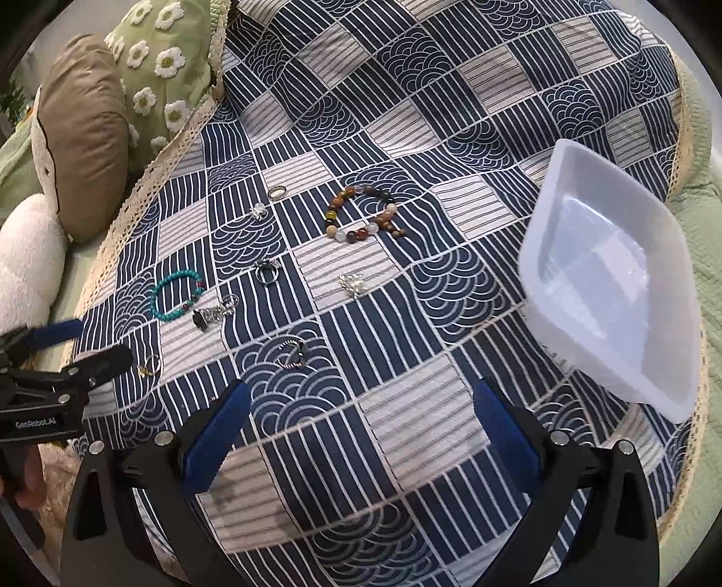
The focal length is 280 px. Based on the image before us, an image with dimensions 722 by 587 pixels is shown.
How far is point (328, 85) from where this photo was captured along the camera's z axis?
0.285 metres

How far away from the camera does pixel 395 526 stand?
0.138 metres

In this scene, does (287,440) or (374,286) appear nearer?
(287,440)

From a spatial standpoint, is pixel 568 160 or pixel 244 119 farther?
pixel 244 119

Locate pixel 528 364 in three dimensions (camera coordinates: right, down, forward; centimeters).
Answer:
(12.8, 4.8, 17.9)

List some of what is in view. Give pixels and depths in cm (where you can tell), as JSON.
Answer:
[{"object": "black-and-silver pendant", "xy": [212, 314], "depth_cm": 21.8}, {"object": "silver ring", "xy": [267, 271]}, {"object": "white plastic tray", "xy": [560, 190], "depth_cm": 19.3}, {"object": "small silver charm", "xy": [354, 285], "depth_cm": 21.8}, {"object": "teal bracelet", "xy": [176, 296]}, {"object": "brown bead bracelet", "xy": [361, 215]}]

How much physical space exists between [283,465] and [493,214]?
0.958 feet

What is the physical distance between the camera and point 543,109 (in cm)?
21.8

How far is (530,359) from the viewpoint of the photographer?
18.1cm

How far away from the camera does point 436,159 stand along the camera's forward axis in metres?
0.299

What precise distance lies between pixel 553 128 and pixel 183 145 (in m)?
0.487

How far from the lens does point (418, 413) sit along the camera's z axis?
0.569 ft

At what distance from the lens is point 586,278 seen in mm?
210

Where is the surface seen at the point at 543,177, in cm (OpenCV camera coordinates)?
(24.0, -16.0, 27.8)

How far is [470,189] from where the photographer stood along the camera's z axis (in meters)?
0.268

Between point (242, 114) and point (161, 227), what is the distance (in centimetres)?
20.9

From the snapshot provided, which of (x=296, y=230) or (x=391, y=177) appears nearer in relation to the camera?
(x=296, y=230)

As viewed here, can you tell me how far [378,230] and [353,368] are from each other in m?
0.126
